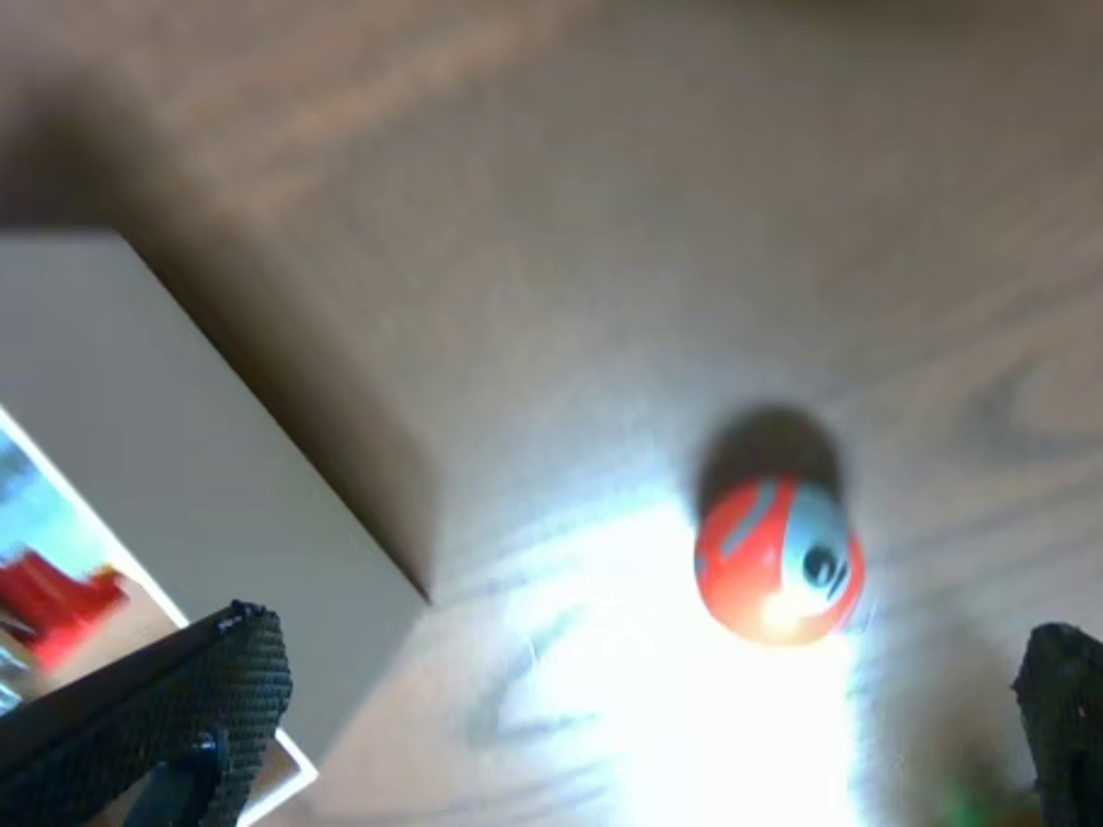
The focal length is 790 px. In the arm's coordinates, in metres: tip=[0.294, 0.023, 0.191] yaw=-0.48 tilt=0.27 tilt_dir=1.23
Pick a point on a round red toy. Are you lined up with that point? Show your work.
Round red toy: at (780, 552)
Spot straight below the gripper: (669, 398)
Error right in the image ≈ 0.036 m
Error up in the image ≈ -0.042 m
Image right, in the arm's axes = (cos(yaw), sin(yaw)) = (cos(-0.48), sin(-0.48)) = (0.887, -0.462)
Image up, in the arm's axes = (-sin(yaw), cos(yaw)) = (0.462, 0.887)
Move = error right · image right + error up · image up = 0.036 · (0.887, -0.462) + (-0.042) · (0.462, 0.887) = (0.013, -0.054) m
Goal = tip + move = (0.294, 0.023) + (0.013, -0.054) = (0.307, -0.031) m
Distance to move = √(0.013² + (-0.054)²) = 0.056 m
Lined up (within 0.02 m)? 0.056 ≥ 0.02, so no
